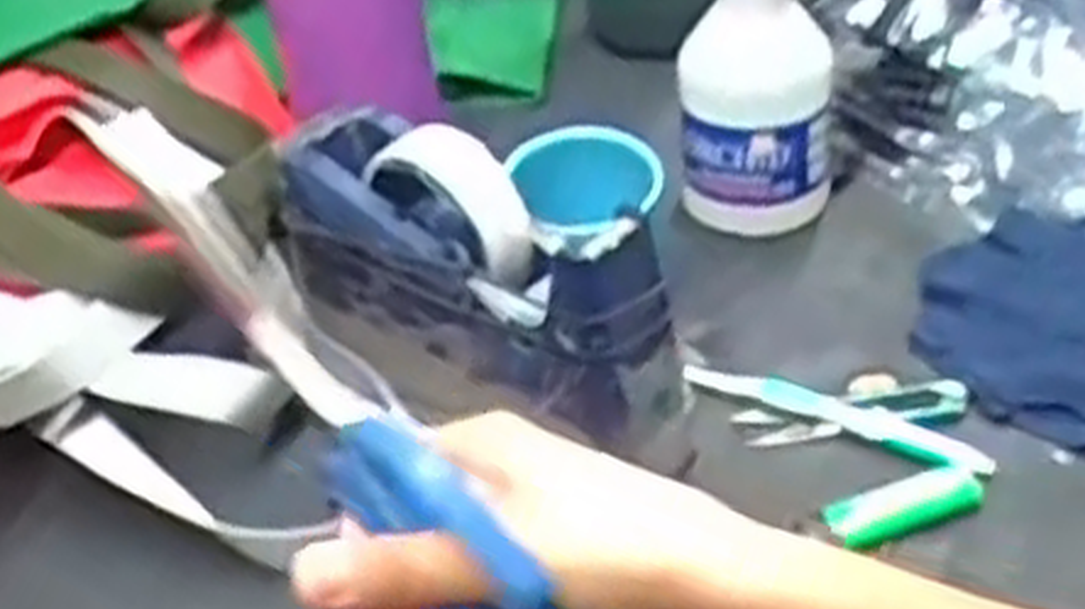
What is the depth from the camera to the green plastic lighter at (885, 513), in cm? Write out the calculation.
Edge pixels: (818, 537), (984, 480)
Real size parallel to the image plane ≈ 7.3 cm
Size in the image = √((984 − 818)² + (537 − 480)²) = 176 px
Focal length ≈ 1480 px
Depth = focal length × real size ÷ size in the image = 1480 × 7.3 ÷ 176 = 61.4 cm
